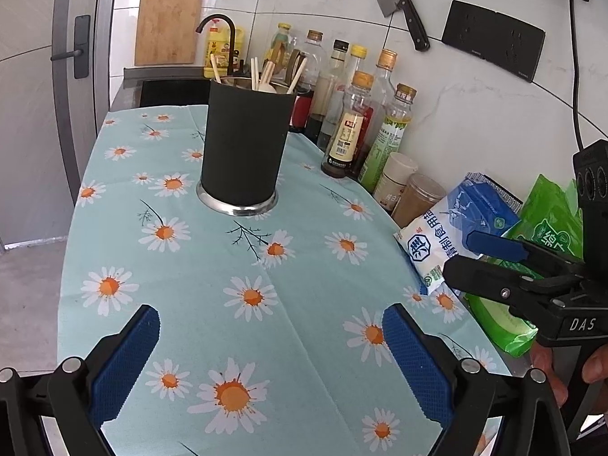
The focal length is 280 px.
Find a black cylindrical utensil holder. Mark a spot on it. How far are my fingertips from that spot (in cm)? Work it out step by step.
Where the fingertips would meet: pixel (273, 302), depth ≈ 13.1 cm
Black cylindrical utensil holder: pixel (244, 145), depth ≈ 31.1 cm
Ahead = object depth - fingertip depth = 31.1 - 13.1 = 18.0 cm
Right of the fingertips ≈ -3.3 cm
Down from the fingertips ≈ -13.3 cm
Straight-line distance = √(ahead² + right² + down²) = √(18.0² + (-3.3)² + (-13.3)²) = 22.6 cm
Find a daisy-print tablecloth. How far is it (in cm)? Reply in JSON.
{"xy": [226, 270], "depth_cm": 29.2}
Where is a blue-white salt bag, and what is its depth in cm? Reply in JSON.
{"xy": [456, 225], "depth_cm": 32.0}
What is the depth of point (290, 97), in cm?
29.3
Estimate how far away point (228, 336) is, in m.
0.23
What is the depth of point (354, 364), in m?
0.23
